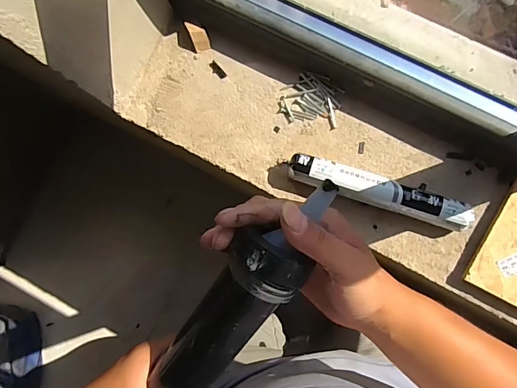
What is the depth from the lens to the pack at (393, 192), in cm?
66.2
